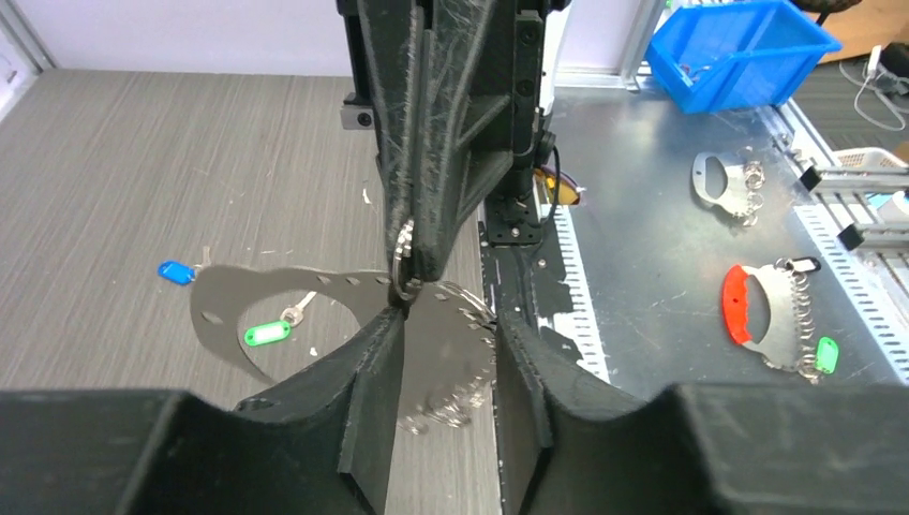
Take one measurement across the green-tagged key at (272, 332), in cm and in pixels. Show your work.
Physical span ≈ 5.0 cm
Endpoints: (244, 339), (290, 328)
Span in the image = √((290 − 244)² + (339 − 328)²) = 47 px
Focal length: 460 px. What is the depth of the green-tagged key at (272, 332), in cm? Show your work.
Depth = focal length × physical span ÷ span in the image = 460 × 5.0 ÷ 47 = 48.9 cm
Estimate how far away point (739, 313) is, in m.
0.551
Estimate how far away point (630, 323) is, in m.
0.541
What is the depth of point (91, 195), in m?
0.612
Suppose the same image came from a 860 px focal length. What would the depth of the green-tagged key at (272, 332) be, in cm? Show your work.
Depth = focal length × physical span ÷ span in the image = 860 × 5.0 ÷ 47 = 91.5 cm
